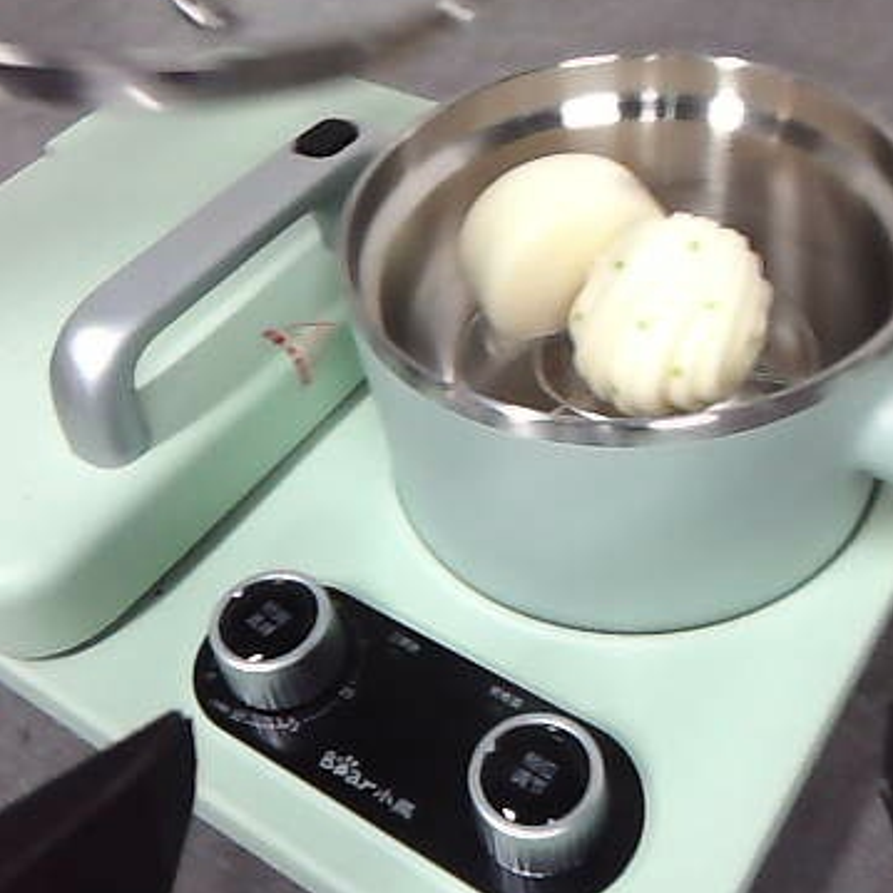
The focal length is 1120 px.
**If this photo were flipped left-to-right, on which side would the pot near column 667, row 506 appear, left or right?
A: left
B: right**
A

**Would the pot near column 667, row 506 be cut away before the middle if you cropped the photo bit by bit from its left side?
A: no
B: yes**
A

